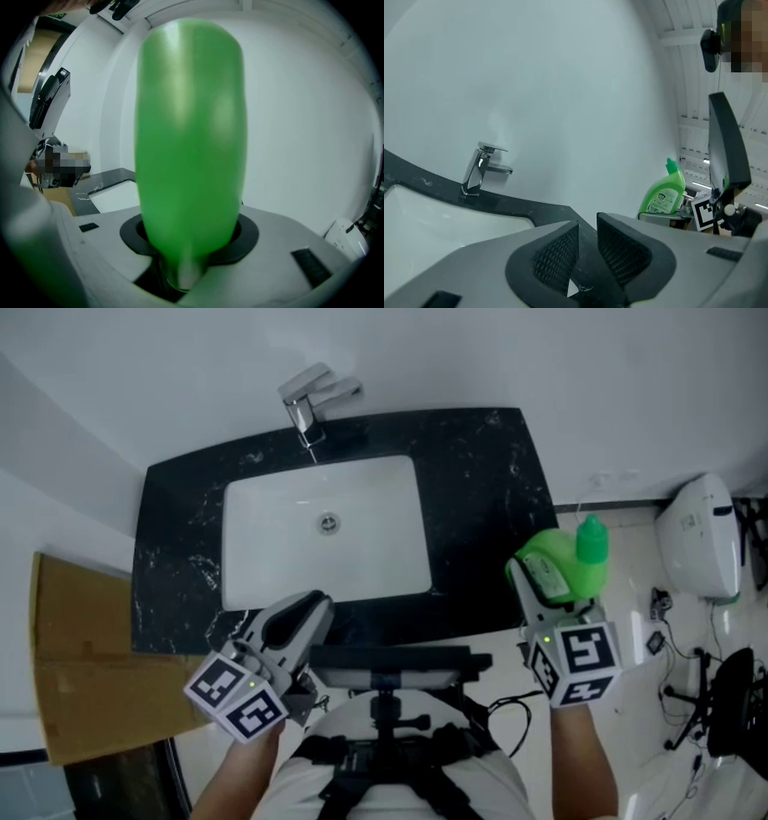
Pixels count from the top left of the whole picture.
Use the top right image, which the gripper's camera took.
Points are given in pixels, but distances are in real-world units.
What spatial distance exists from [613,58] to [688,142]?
354.7 cm

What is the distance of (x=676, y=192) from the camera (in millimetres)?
248

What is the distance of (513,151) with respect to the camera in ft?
1.532

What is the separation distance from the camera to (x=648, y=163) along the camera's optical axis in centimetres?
141.7

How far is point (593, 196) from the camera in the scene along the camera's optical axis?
2.797 feet

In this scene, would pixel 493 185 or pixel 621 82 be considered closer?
pixel 493 185

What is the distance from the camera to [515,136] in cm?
45.9

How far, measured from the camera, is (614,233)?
0.078 meters

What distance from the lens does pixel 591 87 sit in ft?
2.002

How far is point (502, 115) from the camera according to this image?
412mm

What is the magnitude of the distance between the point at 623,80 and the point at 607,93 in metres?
0.213

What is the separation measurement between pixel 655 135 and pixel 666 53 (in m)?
1.149

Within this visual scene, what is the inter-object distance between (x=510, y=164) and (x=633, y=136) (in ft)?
3.108

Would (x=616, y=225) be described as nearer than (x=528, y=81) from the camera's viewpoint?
Yes

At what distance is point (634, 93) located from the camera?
88.0cm

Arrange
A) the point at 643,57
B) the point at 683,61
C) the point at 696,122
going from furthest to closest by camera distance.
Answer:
the point at 696,122 > the point at 683,61 > the point at 643,57

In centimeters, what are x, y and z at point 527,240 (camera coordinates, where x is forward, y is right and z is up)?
(7.4, -3.4, -5.8)

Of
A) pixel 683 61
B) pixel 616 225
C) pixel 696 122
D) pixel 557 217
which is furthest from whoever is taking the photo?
pixel 696 122

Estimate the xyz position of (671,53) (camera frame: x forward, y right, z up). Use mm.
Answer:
(1149, 1228, 1345)

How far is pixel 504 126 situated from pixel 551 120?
0.192 metres

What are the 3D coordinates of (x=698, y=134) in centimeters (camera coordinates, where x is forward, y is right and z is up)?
(222.3, 288.4, 47.5)

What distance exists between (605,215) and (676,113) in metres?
2.795

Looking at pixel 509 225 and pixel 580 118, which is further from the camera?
pixel 580 118
